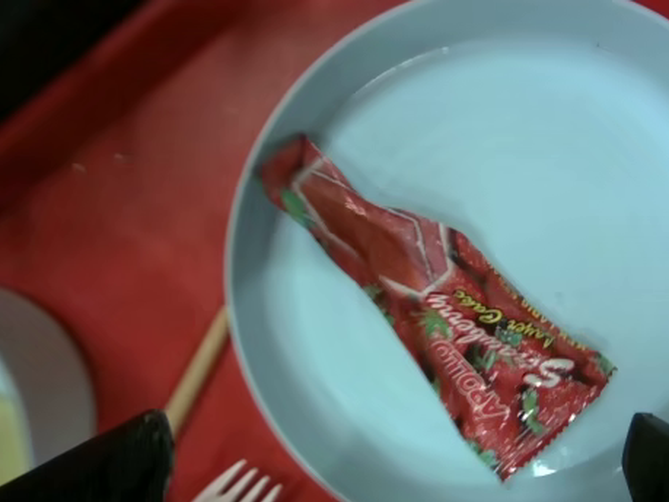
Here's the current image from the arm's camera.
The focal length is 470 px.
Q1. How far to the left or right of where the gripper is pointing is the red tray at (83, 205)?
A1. 0.119 m left.

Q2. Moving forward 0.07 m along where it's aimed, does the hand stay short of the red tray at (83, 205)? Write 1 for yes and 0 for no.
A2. 1

